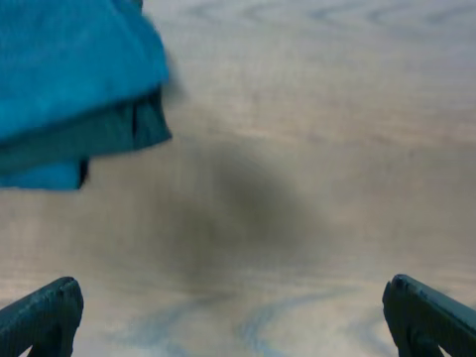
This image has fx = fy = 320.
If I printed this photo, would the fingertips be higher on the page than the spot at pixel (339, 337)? yes
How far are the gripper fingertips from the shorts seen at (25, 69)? 32.9 centimeters
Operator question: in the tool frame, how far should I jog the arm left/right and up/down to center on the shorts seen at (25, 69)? 20.4 centimeters left and 3.1 centimeters up
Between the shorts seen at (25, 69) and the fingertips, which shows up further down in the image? the fingertips
